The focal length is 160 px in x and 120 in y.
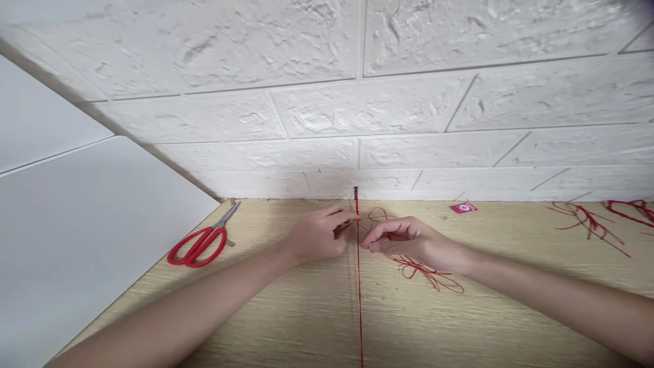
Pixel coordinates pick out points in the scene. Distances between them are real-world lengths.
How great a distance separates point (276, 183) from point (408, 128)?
260mm

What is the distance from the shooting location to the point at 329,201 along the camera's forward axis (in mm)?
361

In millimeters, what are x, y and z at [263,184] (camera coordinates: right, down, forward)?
(-139, 2, 334)

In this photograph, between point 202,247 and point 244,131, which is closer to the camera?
point 244,131

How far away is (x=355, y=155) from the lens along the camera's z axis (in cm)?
24.4

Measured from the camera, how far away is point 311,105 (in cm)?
18.0

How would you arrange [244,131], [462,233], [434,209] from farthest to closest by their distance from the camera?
1. [434,209]
2. [462,233]
3. [244,131]

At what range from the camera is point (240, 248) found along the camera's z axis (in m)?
0.291

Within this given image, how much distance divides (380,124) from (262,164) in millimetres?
201

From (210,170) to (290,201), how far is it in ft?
0.575

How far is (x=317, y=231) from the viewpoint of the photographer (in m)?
0.224

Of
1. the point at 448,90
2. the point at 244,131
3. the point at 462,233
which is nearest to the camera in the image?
the point at 448,90

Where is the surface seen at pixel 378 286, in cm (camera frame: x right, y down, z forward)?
(6.6, 19.0, 22.5)

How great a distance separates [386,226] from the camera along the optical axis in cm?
22.9

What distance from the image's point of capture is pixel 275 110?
7.40 inches

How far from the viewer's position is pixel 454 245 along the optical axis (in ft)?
0.650

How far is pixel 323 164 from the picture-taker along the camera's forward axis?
265 mm

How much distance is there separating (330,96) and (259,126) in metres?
0.103

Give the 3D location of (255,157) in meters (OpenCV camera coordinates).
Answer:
(-0.123, -0.058, 0.262)

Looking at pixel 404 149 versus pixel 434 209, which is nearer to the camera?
pixel 404 149

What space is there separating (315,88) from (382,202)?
0.282 m

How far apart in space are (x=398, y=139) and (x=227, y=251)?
1.218ft
